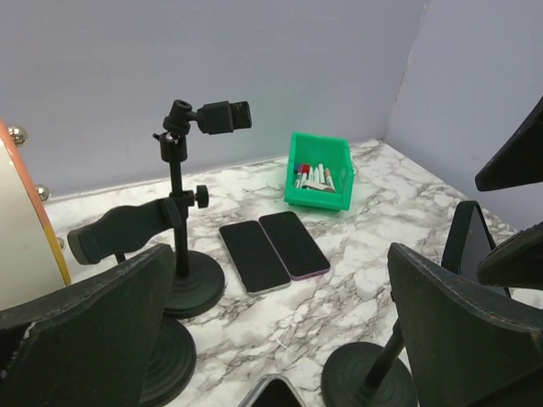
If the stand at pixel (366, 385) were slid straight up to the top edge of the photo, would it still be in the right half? Yes
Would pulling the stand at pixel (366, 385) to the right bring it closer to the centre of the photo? No
